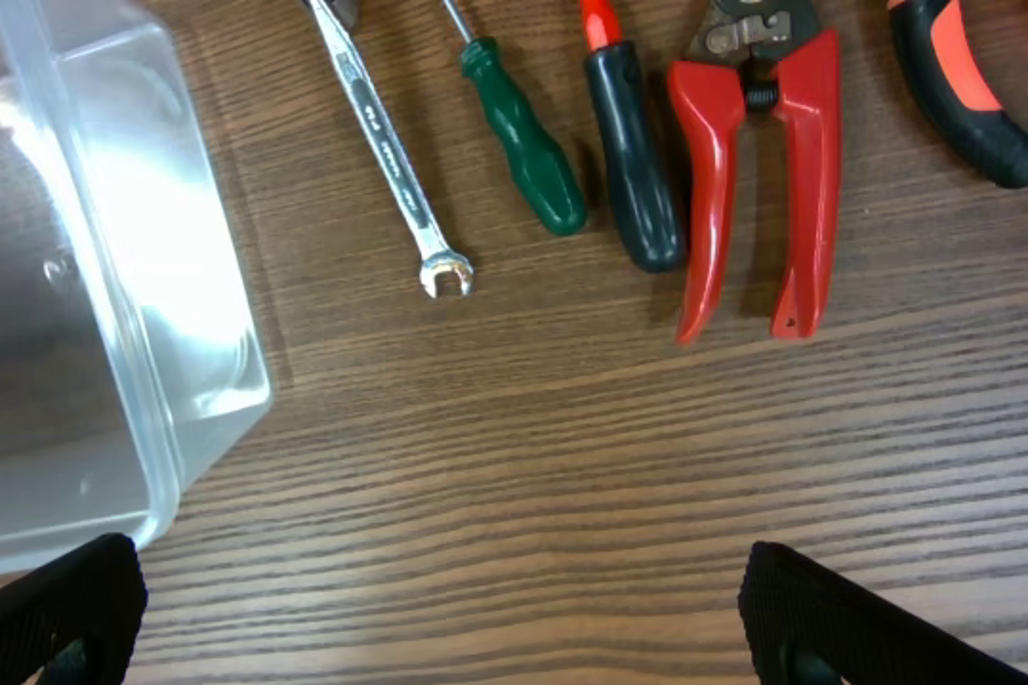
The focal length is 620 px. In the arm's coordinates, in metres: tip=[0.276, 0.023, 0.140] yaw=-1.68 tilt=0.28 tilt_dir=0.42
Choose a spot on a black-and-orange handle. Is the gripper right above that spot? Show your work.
Black-and-orange handle: pixel (962, 96)
Going straight down, the gripper lands at: (498, 358)
Gap right in the picture ≈ 0.140 m
Gap up in the picture ≈ 0.091 m
Picture right, in the arm's axes = (cos(yaw), sin(yaw)) = (cos(-1.68), sin(-1.68)) = (-0.109, -0.994)
Picture up, in the arm's axes = (-sin(yaw), cos(yaw)) = (0.994, -0.109)
Move = gap right × picture right + gap up × picture up = 0.140 × (-0.109, -0.994) + 0.091 × (0.994, -0.109) = (0.075, -0.149) m
Goal = tip + move = (0.276, 0.023) + (0.075, -0.149) = (0.351, -0.126) m
Distance to move = √(0.075² + (-0.149)²) = 0.167 m
Lined up (within 0.02 m)? 0.167 ≥ 0.02, so no
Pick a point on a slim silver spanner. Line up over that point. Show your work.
Slim silver spanner: pixel (390, 163)
Going straight down, the gripper lands at: (498, 358)
Gap right in the picture ≈ -0.039 m
Gap up in the picture ≈ 0.073 m
Picture right, in the arm's axes = (cos(yaw), sin(yaw)) = (cos(-1.68), sin(-1.68)) = (-0.109, -0.994)
Picture up, in the arm's axes = (-sin(yaw), cos(yaw)) = (0.994, -0.109)
Move = gap right × picture right + gap up × picture up = -0.039 × (-0.109, -0.994) + 0.073 × (0.994, -0.109) = (0.077, 0.031) m
Goal = tip + move = (0.276, 0.023) + (0.077, 0.031) = (0.353, 0.054) m
Distance to move = √(0.077² + 0.031²) = 0.083 m
Lined up before the move (within 0.02 m)? 0.083 ≥ 0.02, so no
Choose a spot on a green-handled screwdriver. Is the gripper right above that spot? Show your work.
Green-handled screwdriver: pixel (517, 142)
Going straight down, the gripper lands at: (498, 358)
Gap right in the picture ≈ 0.006 m
Gap up in the picture ≈ 0.080 m
Picture right, in the arm's axes = (cos(yaw), sin(yaw)) = (cos(-1.68), sin(-1.68)) = (-0.109, -0.994)
Picture up, in the arm's axes = (-sin(yaw), cos(yaw)) = (0.994, -0.109)
Move = gap right × picture right + gap up × picture up = 0.006 × (-0.109, -0.994) + 0.080 × (0.994, -0.109) = (0.079, -0.015) m
Goal = tip + move = (0.276, 0.023) + (0.079, -0.015) = (0.355, 0.008) m
Distance to move = √(0.079² + (-0.015)²) = 0.080 m
Lined up (within 0.02 m)? 0.080 ≥ 0.02, so no
